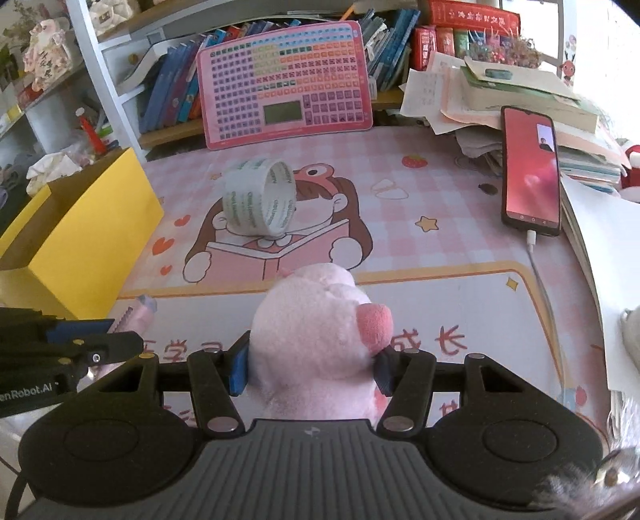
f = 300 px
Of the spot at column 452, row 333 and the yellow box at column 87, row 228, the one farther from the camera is the yellow box at column 87, row 228.
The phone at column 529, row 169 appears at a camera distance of 25.6 centimetres.
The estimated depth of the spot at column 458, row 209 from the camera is 30.9 centimetres.
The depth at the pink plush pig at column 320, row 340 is 10.4 centimetres.
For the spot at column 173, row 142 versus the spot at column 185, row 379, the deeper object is the spot at column 173, row 142.
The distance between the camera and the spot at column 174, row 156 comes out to 55.4 centimetres.
